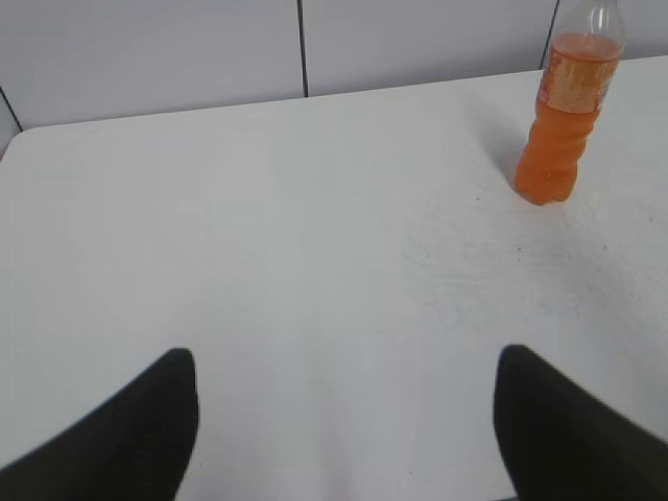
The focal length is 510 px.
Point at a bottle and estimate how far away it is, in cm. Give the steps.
Pixel: (564, 114)
Endpoints: (539, 90), (600, 110)
Apparent size = √((600 − 539)² + (110 − 90)²) = 64 px
Real size ≈ 5.7 cm
Depth = focal length × real size / apparent size = 510 × 5.7 / 64 = 45.4 cm
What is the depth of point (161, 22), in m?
0.646
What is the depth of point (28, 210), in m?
0.563
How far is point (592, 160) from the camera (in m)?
0.601
